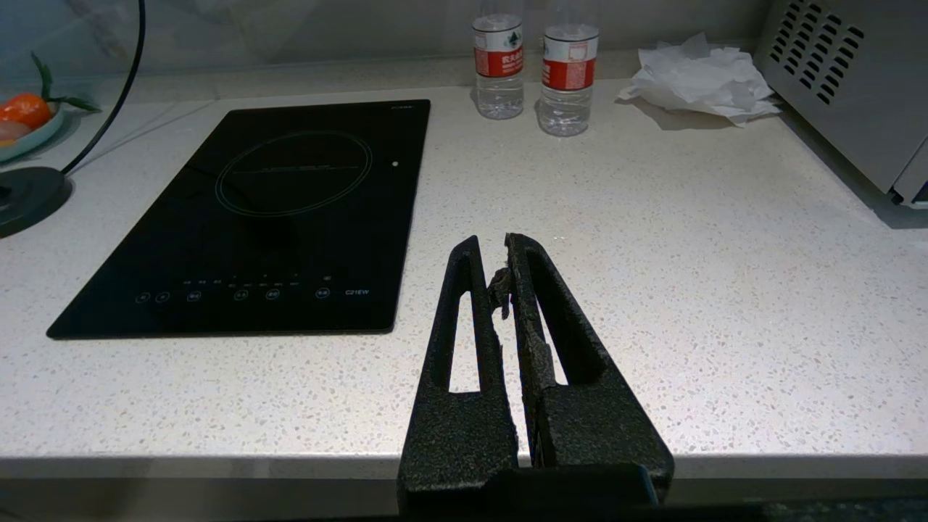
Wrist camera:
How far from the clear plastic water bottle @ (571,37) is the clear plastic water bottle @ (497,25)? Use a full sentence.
As the crow flies, the clear plastic water bottle @ (497,25) to the clear plastic water bottle @ (571,37) is 0.097 m.
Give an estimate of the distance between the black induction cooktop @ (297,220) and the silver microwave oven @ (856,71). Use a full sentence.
The vector from the black induction cooktop @ (297,220) to the silver microwave oven @ (856,71) has a length of 0.605 m.
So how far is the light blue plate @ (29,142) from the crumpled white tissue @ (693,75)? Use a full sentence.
The light blue plate @ (29,142) and the crumpled white tissue @ (693,75) are 0.921 m apart.
